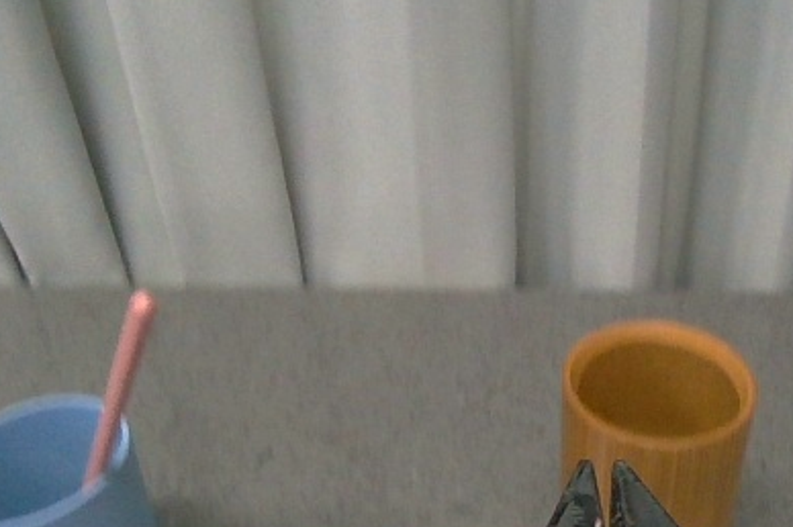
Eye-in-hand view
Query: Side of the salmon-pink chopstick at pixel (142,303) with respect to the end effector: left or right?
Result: left
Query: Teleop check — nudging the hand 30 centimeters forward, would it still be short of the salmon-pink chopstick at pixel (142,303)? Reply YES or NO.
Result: NO
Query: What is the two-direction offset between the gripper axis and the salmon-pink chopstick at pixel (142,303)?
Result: left: 13.5 centimeters; down: 7.0 centimeters
